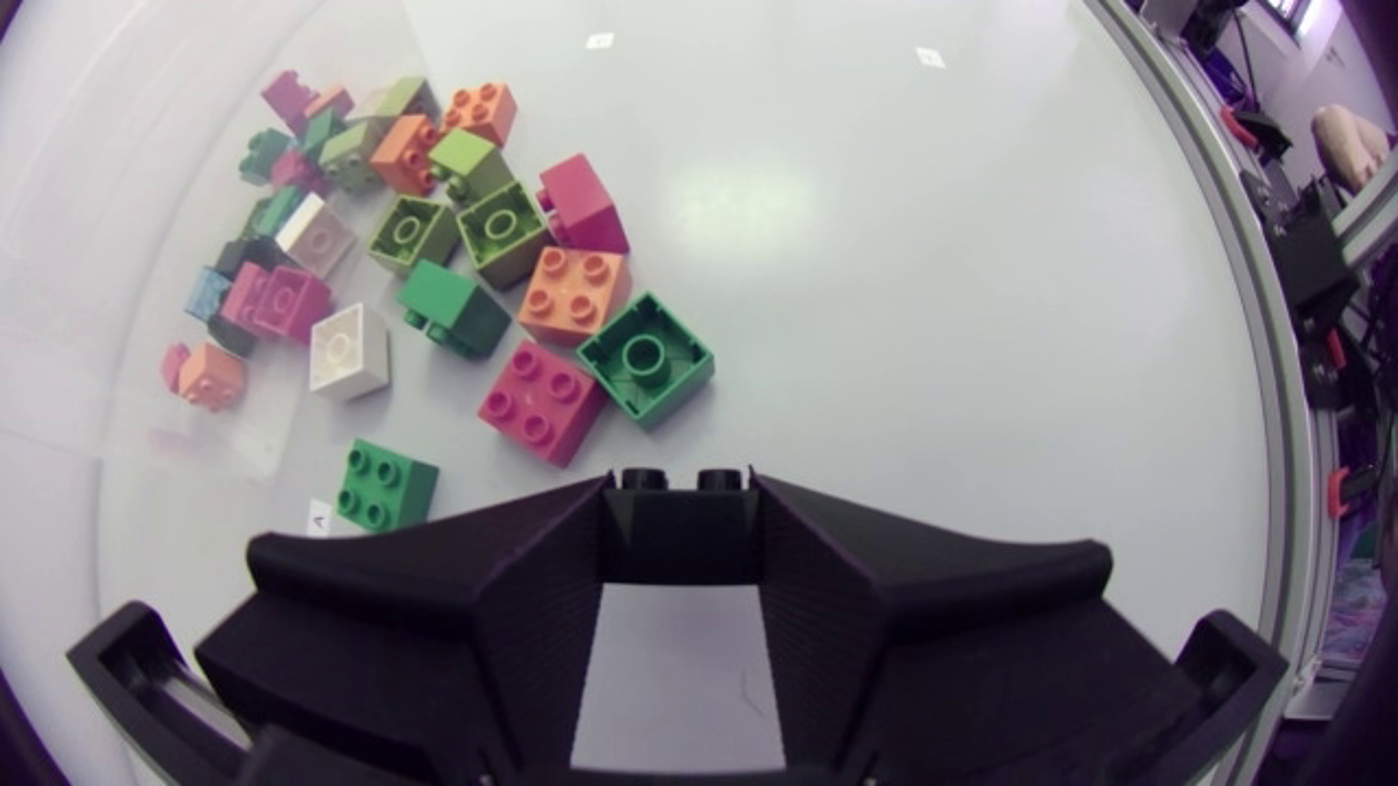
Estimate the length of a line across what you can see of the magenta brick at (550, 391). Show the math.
Real size ~ 3.0 cm
Edges: (519, 443), (568, 364)
Size in the image = sqrt((568 - 519)**2 + (443 - 364)**2) = 93 px
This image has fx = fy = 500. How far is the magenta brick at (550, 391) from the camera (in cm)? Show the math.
Distance = focal length * real size / size in the image = 500 * 3.0 / 93 = 16.1 cm
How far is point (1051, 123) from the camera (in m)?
0.201
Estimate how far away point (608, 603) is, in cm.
15.0
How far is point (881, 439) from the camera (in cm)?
15.9
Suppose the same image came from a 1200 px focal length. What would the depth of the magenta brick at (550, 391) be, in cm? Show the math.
Distance = focal length * real size / size in the image = 1200 * 3.0 / 93 = 38.7 cm
